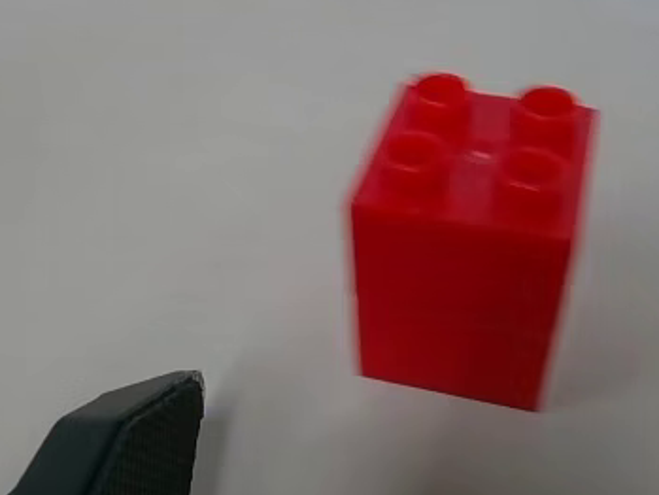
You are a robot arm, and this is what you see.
Question: What's the depth of the point at [631, 378] in this frame?
Answer: 11.1 centimeters.

Question: What's the depth of the point at [395, 490] in this frame?
Answer: 10.1 centimeters.

Question: What's the depth of the point at [376, 450] in this frame?
Answer: 10.6 centimeters.

Question: What's the depth of the point at [380, 467] in this frame?
Answer: 10.4 centimeters.

Question: What's the depth of the point at [321, 369] in this frame?
Answer: 11.7 centimeters.

Question: What's the depth of the point at [442, 456] in this frame?
Answer: 10.4 centimeters.

